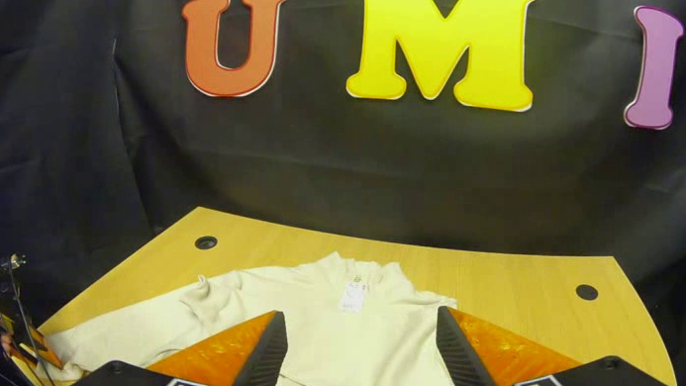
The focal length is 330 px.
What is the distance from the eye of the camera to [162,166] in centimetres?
82.1

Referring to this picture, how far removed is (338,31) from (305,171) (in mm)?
349

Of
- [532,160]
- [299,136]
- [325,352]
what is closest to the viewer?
[325,352]

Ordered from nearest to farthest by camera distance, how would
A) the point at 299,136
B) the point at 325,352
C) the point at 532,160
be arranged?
the point at 325,352
the point at 532,160
the point at 299,136

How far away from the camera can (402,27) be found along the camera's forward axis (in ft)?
1.675

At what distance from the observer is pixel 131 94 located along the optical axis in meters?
0.731

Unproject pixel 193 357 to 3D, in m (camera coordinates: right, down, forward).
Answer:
(-0.059, 0.074, 0.099)

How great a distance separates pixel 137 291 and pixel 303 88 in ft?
1.907

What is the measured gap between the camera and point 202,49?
2.074ft

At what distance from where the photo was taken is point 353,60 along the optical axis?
1.864 ft

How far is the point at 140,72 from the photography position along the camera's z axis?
2.280 feet

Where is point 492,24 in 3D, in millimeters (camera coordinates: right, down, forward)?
(271, -349, 457)

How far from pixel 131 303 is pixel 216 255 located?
0.759ft

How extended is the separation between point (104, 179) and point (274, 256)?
1.907 ft

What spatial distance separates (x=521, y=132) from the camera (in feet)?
1.739

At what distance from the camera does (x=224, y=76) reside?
25.58 inches

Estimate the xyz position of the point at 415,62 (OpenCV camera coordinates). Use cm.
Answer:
(13.3, -27.5, 53.4)

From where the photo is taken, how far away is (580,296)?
1.601ft

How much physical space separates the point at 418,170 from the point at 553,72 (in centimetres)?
35.8

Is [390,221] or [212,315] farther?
[390,221]

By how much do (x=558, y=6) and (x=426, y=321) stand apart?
0.694m

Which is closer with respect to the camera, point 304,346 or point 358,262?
point 304,346

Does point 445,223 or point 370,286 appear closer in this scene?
point 370,286
